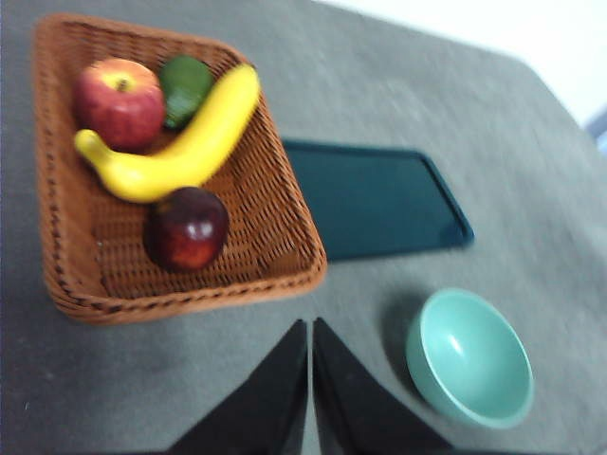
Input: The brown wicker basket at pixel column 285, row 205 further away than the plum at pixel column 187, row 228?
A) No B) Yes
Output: B
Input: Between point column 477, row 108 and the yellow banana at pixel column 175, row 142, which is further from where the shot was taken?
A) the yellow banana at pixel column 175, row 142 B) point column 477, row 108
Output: B
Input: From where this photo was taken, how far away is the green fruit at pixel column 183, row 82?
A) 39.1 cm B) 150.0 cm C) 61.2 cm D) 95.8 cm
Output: A
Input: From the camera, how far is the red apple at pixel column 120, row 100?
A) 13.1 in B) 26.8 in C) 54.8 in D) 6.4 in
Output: A
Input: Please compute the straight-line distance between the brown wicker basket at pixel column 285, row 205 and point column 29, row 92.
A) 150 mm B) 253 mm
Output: B
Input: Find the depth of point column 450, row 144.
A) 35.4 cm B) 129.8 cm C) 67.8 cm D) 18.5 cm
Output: C
